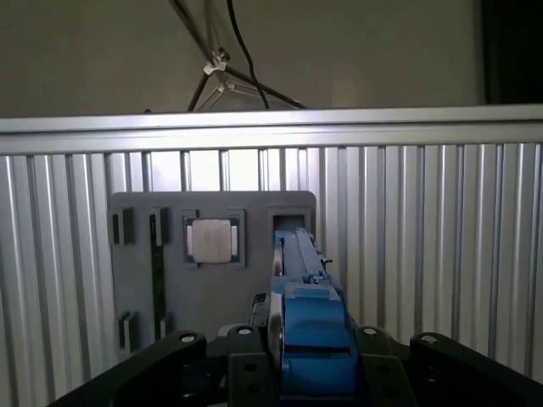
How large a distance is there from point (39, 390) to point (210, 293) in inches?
8.48

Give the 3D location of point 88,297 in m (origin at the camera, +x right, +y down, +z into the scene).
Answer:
(-0.190, 0.093, 0.348)

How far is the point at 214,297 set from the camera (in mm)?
341

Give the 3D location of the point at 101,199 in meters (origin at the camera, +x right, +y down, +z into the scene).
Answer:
(-0.173, -0.009, 0.341)

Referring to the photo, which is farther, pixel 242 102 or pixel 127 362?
pixel 242 102

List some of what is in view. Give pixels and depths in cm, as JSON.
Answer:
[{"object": "disk", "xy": [310, 338], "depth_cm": 10.7}]

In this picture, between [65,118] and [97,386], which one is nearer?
[97,386]

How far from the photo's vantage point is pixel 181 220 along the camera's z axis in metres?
0.331

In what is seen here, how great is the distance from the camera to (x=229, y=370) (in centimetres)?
8.9

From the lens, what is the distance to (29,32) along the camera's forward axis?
110.9cm

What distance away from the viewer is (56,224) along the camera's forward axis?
34.3 centimetres

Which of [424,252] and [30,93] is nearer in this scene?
[424,252]

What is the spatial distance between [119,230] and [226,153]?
0.125 metres

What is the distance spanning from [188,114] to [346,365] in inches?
11.57

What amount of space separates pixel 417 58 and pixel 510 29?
0.267 meters

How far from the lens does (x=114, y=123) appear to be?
0.334m

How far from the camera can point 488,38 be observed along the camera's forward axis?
3.471 ft

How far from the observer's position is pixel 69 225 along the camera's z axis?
1.122 feet
